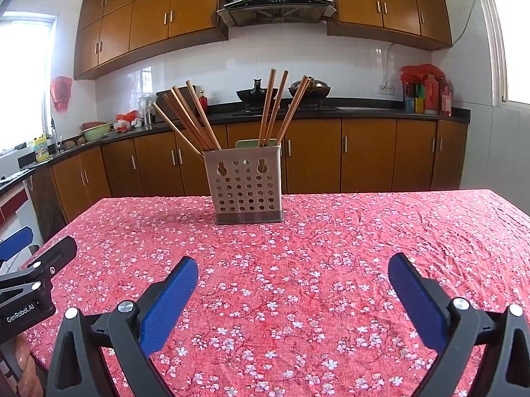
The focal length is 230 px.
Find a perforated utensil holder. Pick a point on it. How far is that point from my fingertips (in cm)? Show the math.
Where the fingertips would meet: at (295, 254), depth ~ 12.9 cm
Perforated utensil holder: at (243, 178), depth ~ 37.9 cm
Ahead = object depth - fingertip depth = 37.9 - 12.9 = 25.0 cm
Right of the fingertips ~ -8.6 cm
Down from the fingertips ~ -5.7 cm
Straight-line distance = sqrt(ahead**2 + right**2 + down**2) = sqrt(25.0**2 + (-8.6)**2 + (-5.7)**2) = 27.0 cm
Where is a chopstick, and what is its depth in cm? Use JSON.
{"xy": [264, 123], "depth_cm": 32.8}
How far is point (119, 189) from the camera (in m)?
1.491
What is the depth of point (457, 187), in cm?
166.5
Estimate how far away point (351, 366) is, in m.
0.159
